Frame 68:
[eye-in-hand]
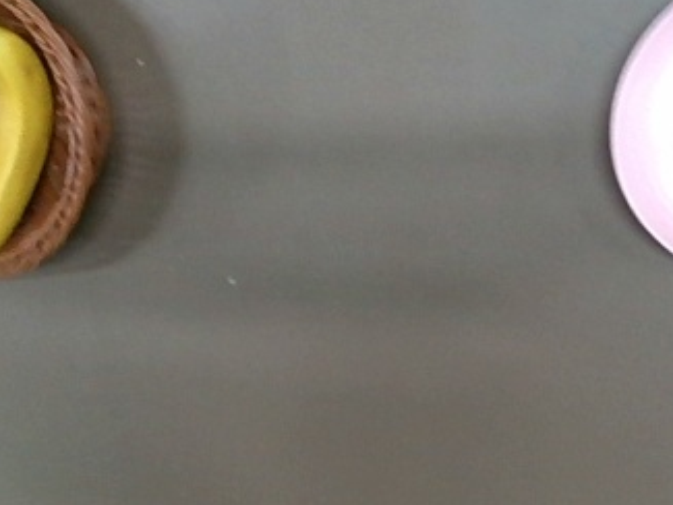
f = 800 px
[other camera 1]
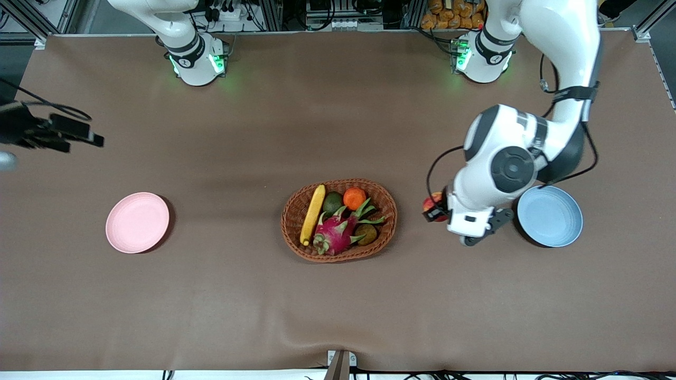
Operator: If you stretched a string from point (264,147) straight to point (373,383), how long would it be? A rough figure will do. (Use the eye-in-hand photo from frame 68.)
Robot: Approx. 201 millimeters.
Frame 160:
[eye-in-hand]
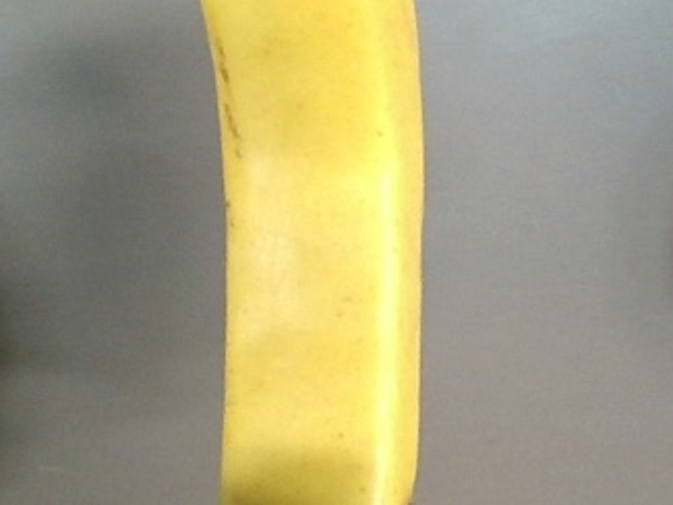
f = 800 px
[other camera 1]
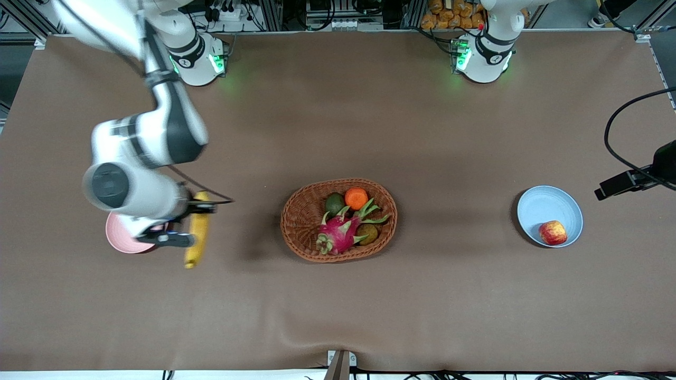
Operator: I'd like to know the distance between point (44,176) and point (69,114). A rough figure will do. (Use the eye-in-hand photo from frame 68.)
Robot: Approx. 90 millimeters.
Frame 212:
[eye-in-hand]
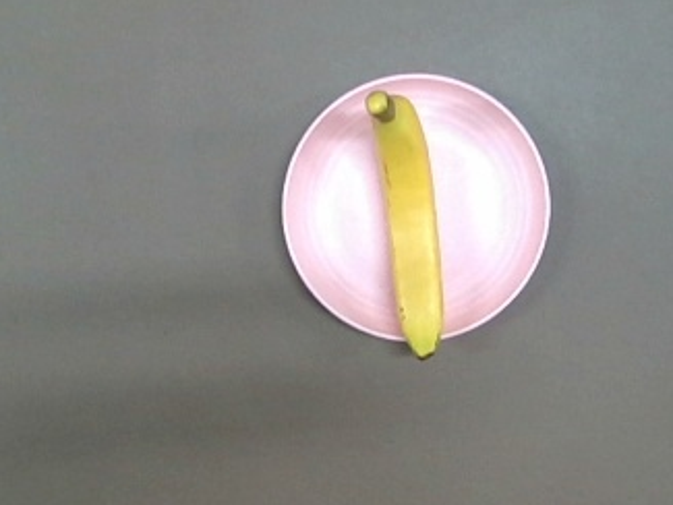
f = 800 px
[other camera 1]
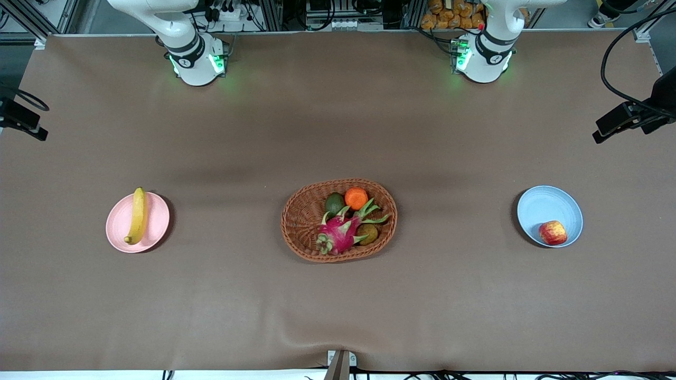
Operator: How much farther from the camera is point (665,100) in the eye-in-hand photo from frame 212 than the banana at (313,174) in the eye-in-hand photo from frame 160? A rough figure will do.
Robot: 461 millimeters.
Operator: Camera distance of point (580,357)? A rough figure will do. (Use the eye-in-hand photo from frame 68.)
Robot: Approx. 564 millimeters.
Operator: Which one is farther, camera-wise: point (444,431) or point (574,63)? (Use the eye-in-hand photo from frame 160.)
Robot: Point (444,431).
